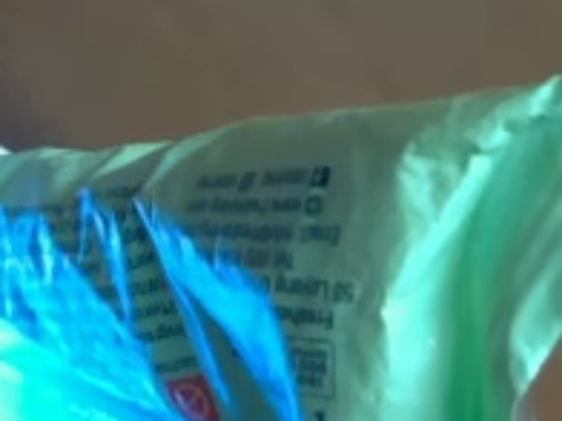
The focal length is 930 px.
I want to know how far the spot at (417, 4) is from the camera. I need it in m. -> about 0.20 m
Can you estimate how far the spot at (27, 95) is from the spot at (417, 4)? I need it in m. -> about 0.10 m
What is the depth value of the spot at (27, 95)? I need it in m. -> about 0.24 m
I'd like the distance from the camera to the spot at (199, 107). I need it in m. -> about 0.23 m
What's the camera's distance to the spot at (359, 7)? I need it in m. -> about 0.21 m
